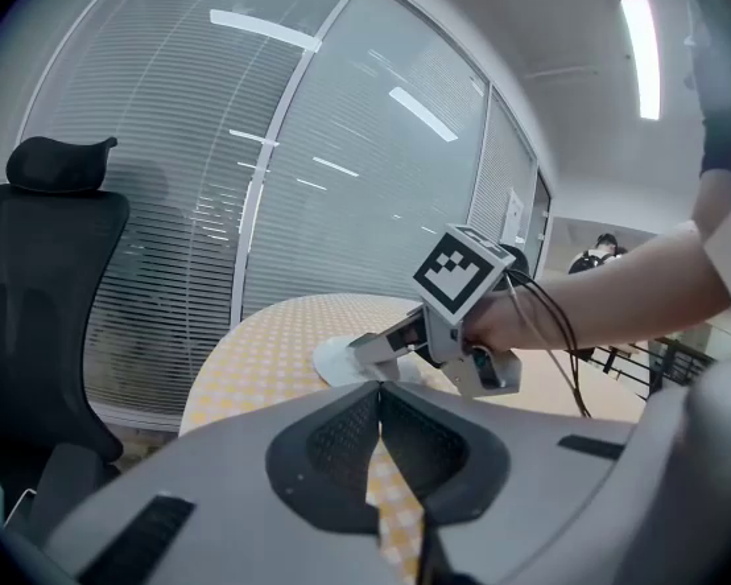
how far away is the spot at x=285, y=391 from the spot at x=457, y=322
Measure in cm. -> 18.3 centimetres
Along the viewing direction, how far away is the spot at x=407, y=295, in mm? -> 1004 millimetres
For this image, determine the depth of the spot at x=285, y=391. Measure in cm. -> 19.2 centimetres
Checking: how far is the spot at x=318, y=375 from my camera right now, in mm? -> 230 millimetres
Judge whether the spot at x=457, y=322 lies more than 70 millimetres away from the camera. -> yep
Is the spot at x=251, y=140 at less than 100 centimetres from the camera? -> yep
